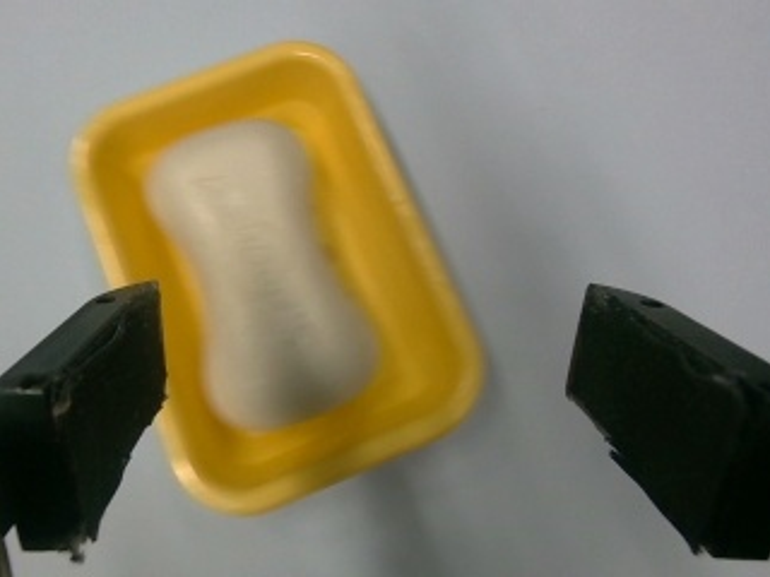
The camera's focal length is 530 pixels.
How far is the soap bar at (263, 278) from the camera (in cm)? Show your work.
Physical size ~ 8.9 cm
Edge pixels: (216, 129), (308, 418)
Size in the image = sqrt((308 - 216)**2 + (418 - 129)**2) = 303 px
Depth = focal length * physical size / size in the image = 530 * 8.9 / 303 = 15.6 cm
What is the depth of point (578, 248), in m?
0.192
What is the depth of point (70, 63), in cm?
20.2
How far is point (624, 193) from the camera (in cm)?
19.5
